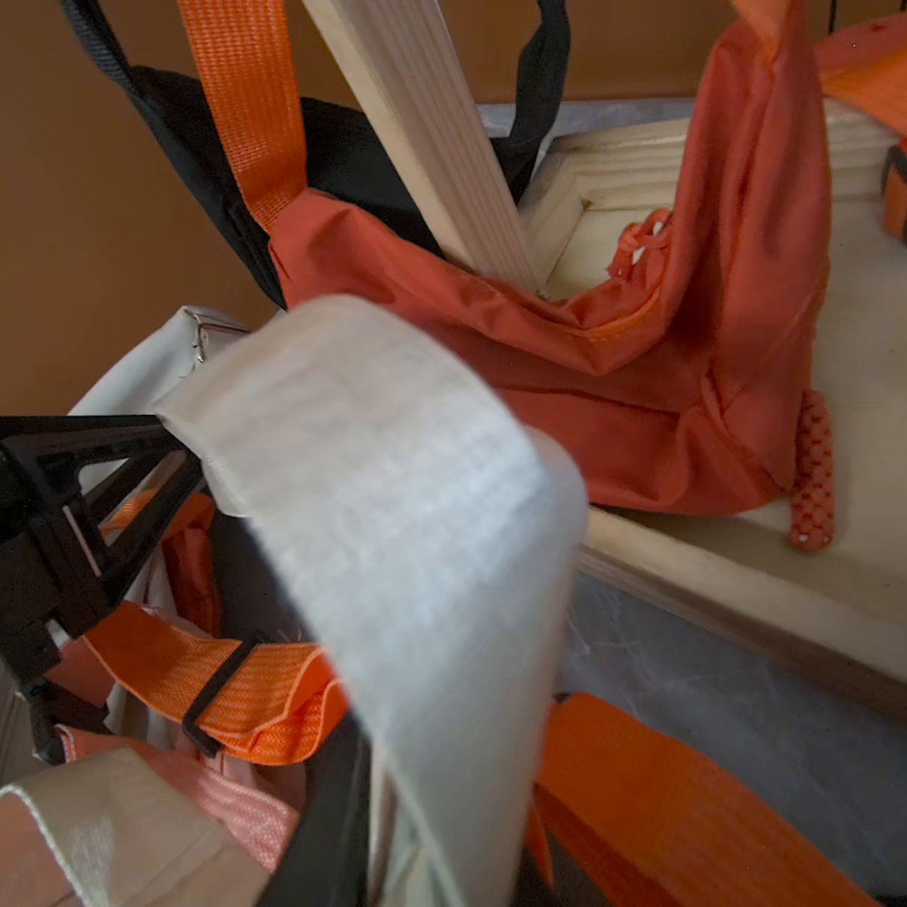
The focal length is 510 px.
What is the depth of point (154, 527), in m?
0.208
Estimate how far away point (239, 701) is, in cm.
16.6
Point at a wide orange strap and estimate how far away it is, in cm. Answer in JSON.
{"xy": [236, 32], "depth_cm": 18.9}
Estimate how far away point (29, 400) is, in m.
0.482
